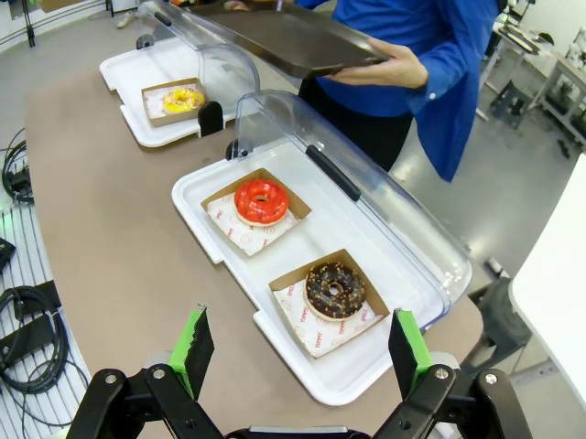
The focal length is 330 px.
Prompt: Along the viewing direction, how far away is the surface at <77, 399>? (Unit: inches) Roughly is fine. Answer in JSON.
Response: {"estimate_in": 18}

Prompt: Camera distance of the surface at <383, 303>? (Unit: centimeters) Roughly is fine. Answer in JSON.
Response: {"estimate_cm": 48}

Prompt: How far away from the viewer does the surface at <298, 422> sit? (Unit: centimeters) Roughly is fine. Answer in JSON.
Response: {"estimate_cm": 40}

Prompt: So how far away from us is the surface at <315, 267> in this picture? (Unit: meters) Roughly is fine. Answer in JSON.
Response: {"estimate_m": 0.50}

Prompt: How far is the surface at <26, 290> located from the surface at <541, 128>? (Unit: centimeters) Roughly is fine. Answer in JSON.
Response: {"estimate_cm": 453}

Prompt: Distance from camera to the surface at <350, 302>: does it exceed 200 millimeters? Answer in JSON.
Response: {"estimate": true}

